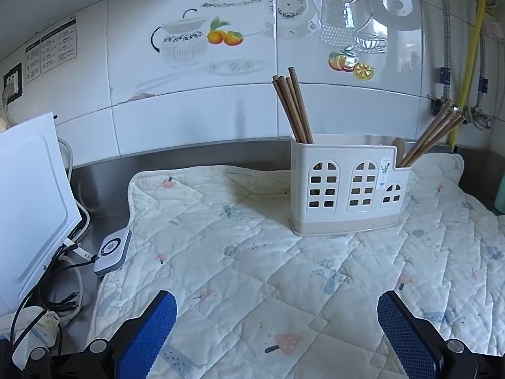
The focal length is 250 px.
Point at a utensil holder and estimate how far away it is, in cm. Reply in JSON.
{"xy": [347, 186], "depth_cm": 34.7}
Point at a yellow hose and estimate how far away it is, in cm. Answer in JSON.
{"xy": [462, 100], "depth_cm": 43.8}
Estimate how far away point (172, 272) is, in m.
0.312
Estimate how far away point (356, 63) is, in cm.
40.8
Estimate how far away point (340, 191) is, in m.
0.350
